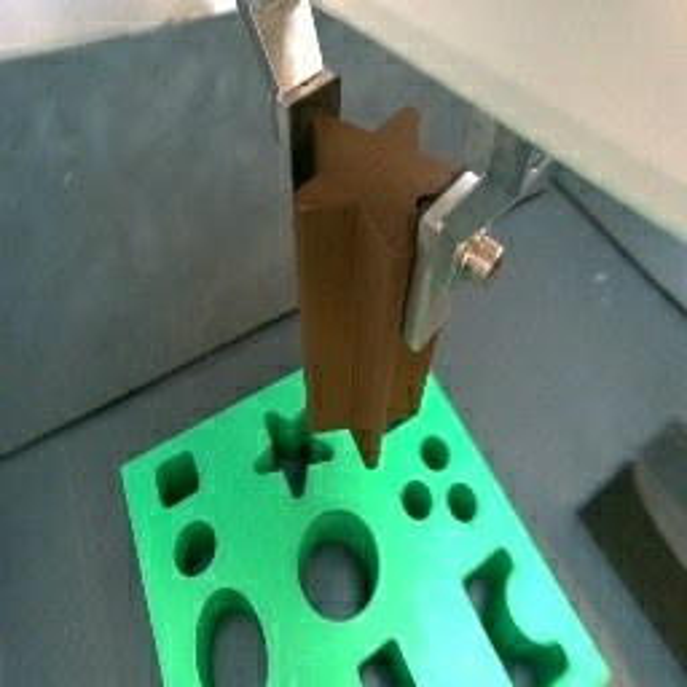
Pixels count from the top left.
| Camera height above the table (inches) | 13 |
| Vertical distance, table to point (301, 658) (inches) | 2 |
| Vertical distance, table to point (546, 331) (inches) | 0 |
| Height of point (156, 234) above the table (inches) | 3 |
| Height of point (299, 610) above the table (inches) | 2 |
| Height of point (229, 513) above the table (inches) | 2 |
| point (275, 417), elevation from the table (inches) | 2 |
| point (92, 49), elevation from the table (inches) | 6 |
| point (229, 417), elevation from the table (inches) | 2 |
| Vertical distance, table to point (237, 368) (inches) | 0 |
